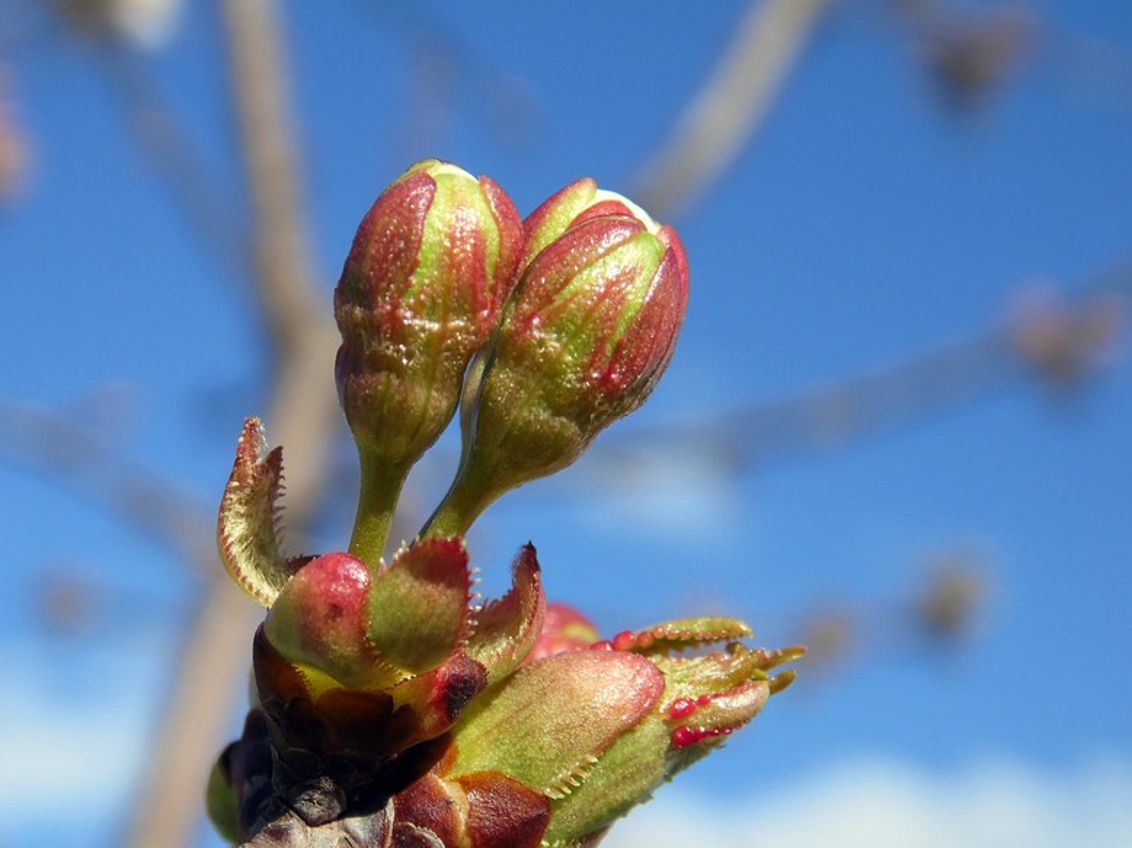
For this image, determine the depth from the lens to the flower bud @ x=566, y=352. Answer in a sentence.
Measured from the camera, the flower bud @ x=566, y=352 is 2.9 in away.
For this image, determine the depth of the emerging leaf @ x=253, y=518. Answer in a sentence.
Measured from the camera, the emerging leaf @ x=253, y=518 is 3.0 in away.
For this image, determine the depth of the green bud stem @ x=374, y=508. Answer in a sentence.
Measured from the camera, the green bud stem @ x=374, y=508 is 3.1 in away.
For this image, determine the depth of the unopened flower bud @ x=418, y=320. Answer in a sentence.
Measured from the camera, the unopened flower bud @ x=418, y=320 is 2.9 in away.
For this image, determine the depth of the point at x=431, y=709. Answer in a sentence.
Measured from the camera, the point at x=431, y=709 is 2.9 in away.
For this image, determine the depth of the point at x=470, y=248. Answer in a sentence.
Measured from the camera, the point at x=470, y=248 is 2.9 in away.
